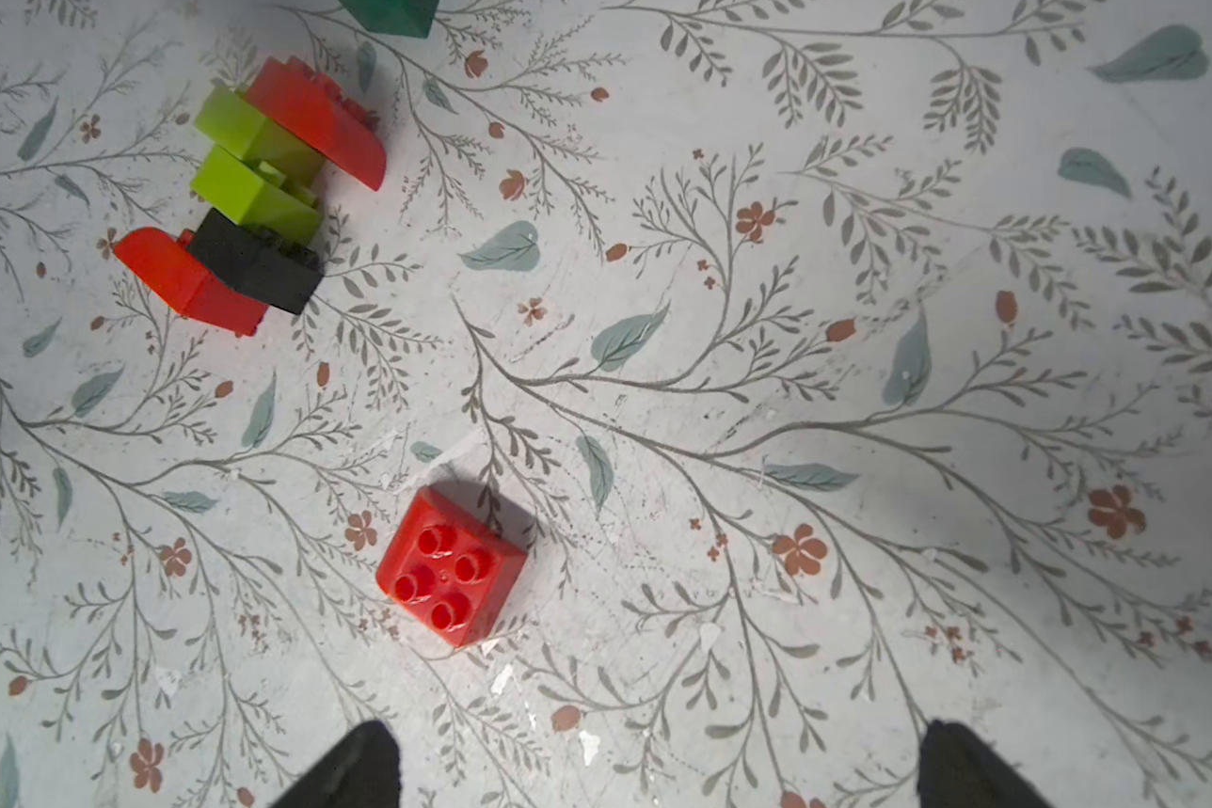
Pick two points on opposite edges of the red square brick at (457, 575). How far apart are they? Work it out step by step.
Physical size ≈ 4.4 cm
Endpoints: (396, 532), (501, 607)
Apparent size = √((501 − 396)² + (607 − 532)²) = 129 px
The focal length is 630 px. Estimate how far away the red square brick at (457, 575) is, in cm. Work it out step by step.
Distance from the camera = focal length × physical size ÷ apparent size = 630 × 4.4 ÷ 129 = 21.5 cm
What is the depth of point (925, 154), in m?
0.21
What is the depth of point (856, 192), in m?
0.22
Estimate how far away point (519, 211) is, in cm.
24.8
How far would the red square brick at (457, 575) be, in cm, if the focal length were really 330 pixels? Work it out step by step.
Distance from the camera = focal length × physical size ÷ apparent size = 330 × 4.4 ÷ 129 = 11.3 cm
